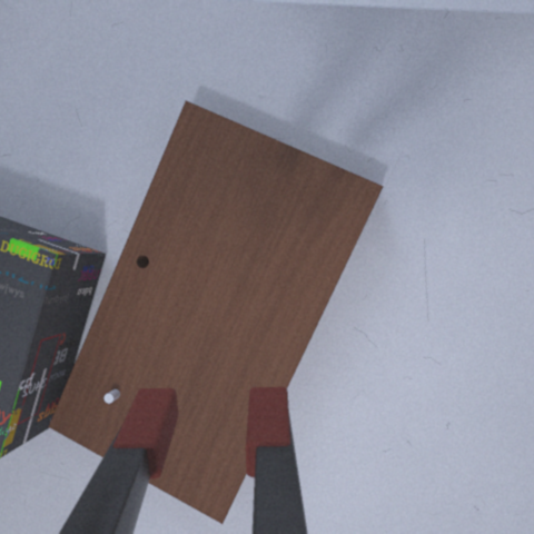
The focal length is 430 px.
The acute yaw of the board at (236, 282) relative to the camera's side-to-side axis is 65 degrees.
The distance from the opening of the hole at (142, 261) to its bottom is 1 centimetre.
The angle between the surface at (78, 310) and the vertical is 0 degrees.
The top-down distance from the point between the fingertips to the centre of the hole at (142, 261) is 7 centimetres.
